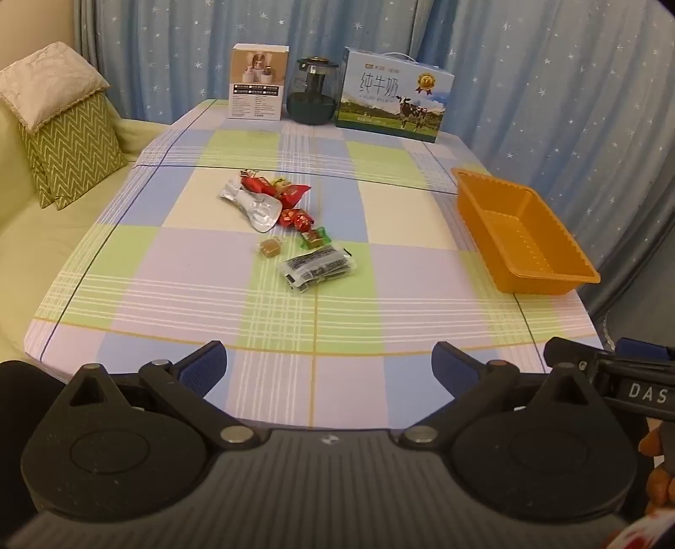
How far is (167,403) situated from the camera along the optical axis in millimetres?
69

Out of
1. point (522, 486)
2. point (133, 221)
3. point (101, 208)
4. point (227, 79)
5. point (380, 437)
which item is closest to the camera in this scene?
point (522, 486)

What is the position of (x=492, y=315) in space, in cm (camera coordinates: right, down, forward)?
(21.6, 6.4, 37.6)

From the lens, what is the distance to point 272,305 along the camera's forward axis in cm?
34.1

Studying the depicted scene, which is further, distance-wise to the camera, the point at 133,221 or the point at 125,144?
the point at 125,144

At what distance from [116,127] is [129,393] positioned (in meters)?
1.452

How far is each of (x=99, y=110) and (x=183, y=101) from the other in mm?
377

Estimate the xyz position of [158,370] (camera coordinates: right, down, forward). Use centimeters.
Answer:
(-5.3, 3.2, 8.4)

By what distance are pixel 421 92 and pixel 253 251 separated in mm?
607

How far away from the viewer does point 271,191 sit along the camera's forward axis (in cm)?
45.3

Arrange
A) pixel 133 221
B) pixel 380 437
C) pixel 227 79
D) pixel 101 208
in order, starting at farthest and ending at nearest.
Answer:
pixel 227 79 > pixel 101 208 > pixel 133 221 > pixel 380 437

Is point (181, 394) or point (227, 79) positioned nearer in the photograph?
point (181, 394)

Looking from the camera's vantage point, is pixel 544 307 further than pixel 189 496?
Yes

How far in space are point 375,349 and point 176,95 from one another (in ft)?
4.371

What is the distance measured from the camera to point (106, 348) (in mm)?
260

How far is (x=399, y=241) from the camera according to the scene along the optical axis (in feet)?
1.495

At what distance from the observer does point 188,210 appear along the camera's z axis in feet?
1.417

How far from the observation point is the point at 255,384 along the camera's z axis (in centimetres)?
27.4

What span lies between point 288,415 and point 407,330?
16.3cm

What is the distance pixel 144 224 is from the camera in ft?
1.304

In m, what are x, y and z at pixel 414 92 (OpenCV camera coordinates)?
(0.212, -0.438, 0.684)

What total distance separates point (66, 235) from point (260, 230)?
33.63 inches

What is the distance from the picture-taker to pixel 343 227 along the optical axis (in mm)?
457
